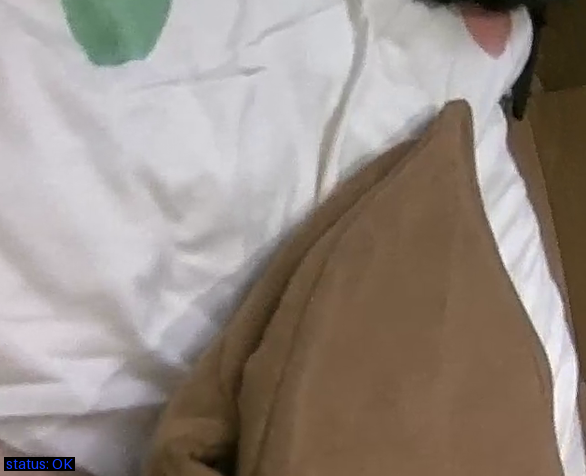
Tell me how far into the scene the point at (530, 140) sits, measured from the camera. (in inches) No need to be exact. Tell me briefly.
Close to 26 inches.
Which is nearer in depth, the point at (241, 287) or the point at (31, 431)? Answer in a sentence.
It looks like the point at (31, 431) is nearer.
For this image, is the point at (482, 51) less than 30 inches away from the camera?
yes
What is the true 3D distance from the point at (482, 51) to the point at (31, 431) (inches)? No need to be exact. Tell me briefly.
About 14 inches apart.
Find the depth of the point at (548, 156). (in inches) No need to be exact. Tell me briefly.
Looks like 27 inches.
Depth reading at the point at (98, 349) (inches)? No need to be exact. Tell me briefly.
Approximately 7 inches.
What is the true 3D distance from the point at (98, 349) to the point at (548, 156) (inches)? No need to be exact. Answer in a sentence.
That's roughly 24 inches.
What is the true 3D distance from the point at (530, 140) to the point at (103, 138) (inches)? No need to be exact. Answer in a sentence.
They're about 22 inches apart.
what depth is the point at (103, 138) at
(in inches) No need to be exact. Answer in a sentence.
Its depth is about 7 inches.
